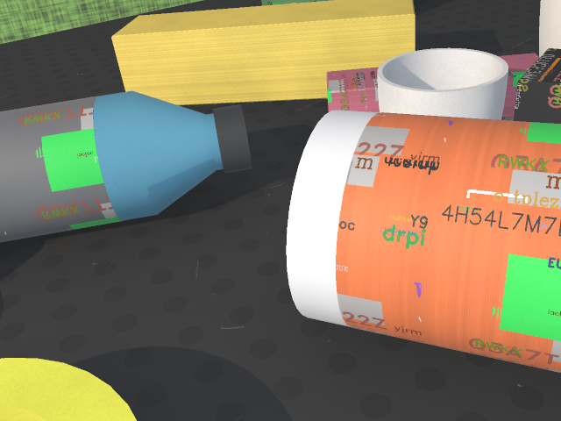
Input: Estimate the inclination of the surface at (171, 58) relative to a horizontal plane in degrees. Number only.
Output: 90
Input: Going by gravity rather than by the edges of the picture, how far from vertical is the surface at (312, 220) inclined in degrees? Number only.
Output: 30
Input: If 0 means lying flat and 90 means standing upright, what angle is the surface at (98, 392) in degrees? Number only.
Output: 0
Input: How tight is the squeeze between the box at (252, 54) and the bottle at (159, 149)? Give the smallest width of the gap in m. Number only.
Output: 0.099
